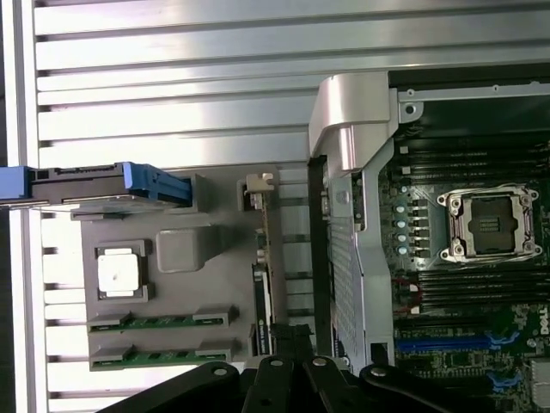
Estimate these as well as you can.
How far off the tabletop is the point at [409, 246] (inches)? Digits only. 0.9
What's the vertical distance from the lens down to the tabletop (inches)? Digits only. 14.5
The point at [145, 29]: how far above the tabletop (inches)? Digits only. 0.0
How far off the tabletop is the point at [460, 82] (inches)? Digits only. 6.7
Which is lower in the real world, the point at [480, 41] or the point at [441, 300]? point at [480, 41]
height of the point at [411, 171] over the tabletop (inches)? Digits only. 1.0
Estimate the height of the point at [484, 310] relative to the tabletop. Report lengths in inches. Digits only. 0.8
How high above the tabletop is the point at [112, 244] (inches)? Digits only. 0.8
